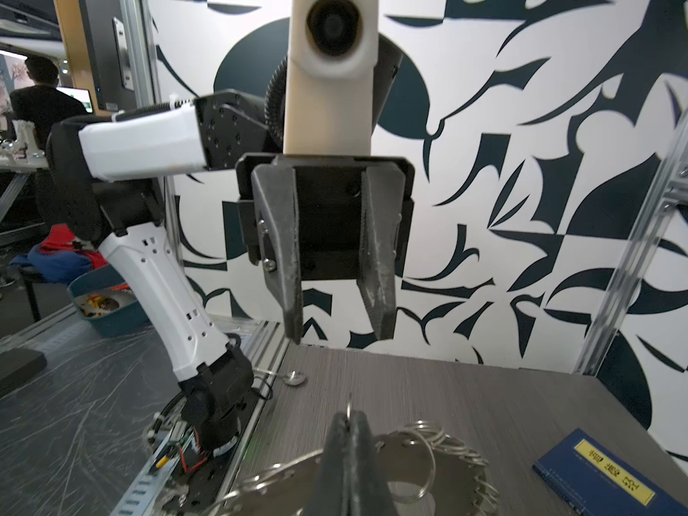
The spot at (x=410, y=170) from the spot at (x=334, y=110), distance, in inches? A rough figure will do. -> ~2 in
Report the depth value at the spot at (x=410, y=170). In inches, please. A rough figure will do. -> ~7 in
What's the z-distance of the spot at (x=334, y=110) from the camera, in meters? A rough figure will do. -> ~0.15 m
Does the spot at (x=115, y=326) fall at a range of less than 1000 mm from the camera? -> yes
